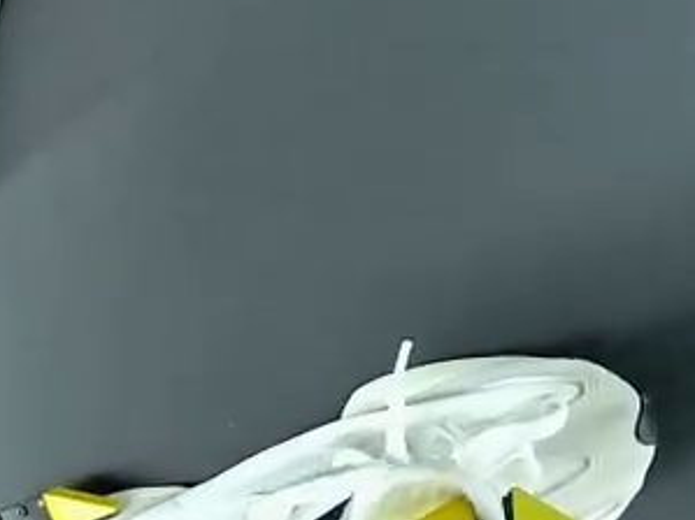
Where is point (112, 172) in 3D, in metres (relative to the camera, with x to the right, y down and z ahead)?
(-0.135, -0.050, 0.250)

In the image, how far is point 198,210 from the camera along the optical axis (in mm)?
237

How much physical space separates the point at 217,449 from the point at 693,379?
23.6cm

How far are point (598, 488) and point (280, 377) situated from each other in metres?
0.14

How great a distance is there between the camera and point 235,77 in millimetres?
245

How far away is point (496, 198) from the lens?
0.701ft

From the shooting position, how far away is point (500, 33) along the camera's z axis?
22.5 centimetres

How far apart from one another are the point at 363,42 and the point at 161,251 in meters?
0.14

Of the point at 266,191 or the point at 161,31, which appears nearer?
the point at 266,191

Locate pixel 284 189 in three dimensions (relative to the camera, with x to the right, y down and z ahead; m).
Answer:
(-0.031, -0.033, 0.231)

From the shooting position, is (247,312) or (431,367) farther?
(247,312)

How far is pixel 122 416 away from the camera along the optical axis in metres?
0.23

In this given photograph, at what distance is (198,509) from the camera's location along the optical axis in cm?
17.7

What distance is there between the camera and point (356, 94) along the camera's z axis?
232 millimetres

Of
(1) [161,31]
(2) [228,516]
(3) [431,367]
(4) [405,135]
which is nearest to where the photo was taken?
(2) [228,516]

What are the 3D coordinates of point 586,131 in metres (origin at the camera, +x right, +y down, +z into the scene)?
(0.112, -0.066, 0.211)

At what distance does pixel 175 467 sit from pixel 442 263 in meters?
0.17

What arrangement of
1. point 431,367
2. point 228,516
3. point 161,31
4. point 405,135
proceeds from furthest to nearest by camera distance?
point 161,31 → point 405,135 → point 431,367 → point 228,516

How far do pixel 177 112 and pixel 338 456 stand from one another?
19.2 centimetres

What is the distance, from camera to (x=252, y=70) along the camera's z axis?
24.4 cm

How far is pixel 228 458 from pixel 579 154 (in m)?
0.22

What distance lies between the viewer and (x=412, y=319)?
0.21 meters
